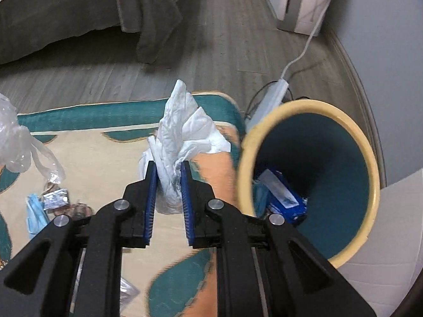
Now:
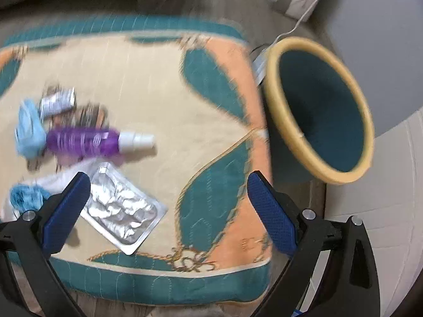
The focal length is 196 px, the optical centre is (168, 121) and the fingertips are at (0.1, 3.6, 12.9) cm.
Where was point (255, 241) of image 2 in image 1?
out of view
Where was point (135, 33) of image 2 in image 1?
[112, 126]
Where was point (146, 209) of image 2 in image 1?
[122, 291]
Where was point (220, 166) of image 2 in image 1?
[182, 266]
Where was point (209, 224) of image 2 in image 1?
[169, 307]
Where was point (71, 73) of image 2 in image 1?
[63, 170]
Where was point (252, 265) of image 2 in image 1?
out of view
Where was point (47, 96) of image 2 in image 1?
[46, 193]
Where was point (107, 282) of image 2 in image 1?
out of view
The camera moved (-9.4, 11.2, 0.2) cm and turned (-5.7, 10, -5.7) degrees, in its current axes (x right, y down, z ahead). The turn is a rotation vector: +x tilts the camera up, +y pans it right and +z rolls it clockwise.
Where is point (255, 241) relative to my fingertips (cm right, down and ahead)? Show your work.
Match in image 1: out of view, so can't triangulate
Depth by eye ≈ 17.3 cm
Right of the camera ≈ 9.7 cm
Down from the camera ≈ 13.5 cm
Offset = (right, down, depth) - fingertips = (9.7, 13.5, 17.3) - (0.1, 3.6, 12.9) = (9.6, 9.9, 4.4) cm
Would closing now pinch that exact spot? no
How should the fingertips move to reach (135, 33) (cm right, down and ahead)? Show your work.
Match in image 1: (112, 126)
Lens distortion: too large to triangulate
Depth by eye ≈ 29.5 cm
Right of the camera ≈ -5.4 cm
Down from the camera ≈ -14.3 cm
Offset = (right, down, depth) - fingertips = (-5.4, -14.3, 29.5) - (0.1, 3.6, 12.9) = (-5.5, -17.9, 16.6) cm
Would closing now pinch that exact spot? no
